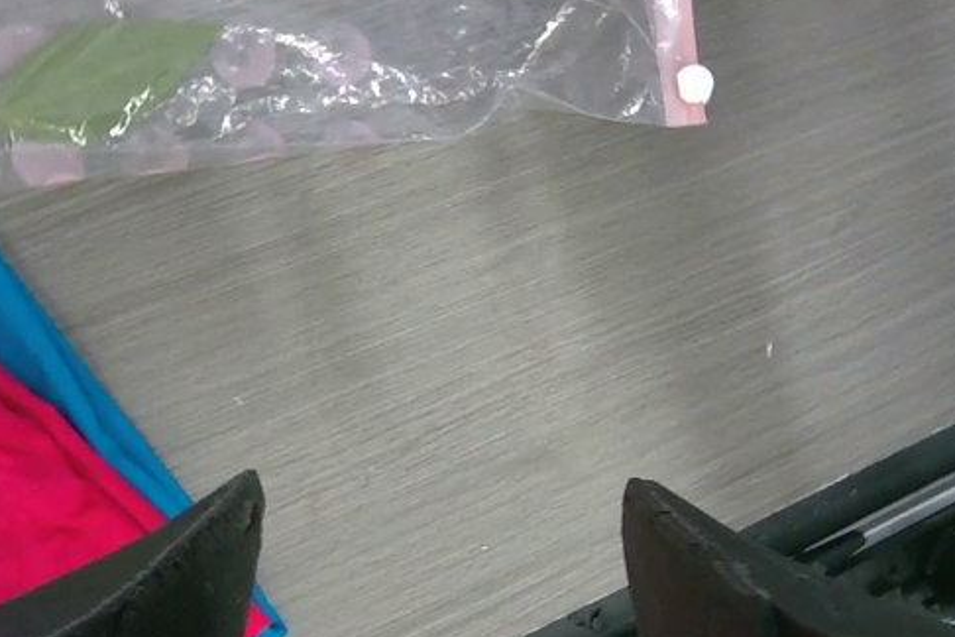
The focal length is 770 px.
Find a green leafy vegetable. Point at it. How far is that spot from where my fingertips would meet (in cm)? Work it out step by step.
Where the fingertips would meet: at (450, 494), depth ≈ 14.9 cm
Green leafy vegetable: at (97, 79), depth ≈ 30.8 cm
Forward = object depth - fingertip depth = 30.8 - 14.9 = 15.9 cm
Right of the fingertips ≈ -14.6 cm
Down from the fingertips ≈ -14.7 cm
Distance = √(forward² + right² + down²) = √(15.9² + (-14.6)² + (-14.7)²) = 26.1 cm
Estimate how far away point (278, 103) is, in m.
0.331
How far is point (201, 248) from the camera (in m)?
0.332
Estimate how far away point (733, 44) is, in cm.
39.1
